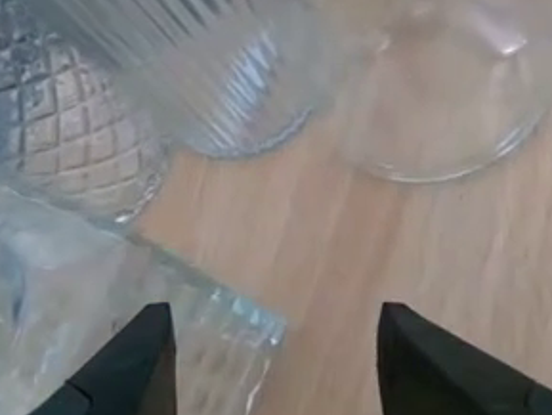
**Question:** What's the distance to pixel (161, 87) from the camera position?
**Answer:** approx. 159mm

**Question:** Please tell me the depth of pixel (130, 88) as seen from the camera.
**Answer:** approx. 161mm

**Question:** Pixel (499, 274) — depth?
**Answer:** approx. 148mm

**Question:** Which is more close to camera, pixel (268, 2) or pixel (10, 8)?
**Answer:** pixel (10, 8)

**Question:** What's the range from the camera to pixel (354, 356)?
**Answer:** approx. 154mm

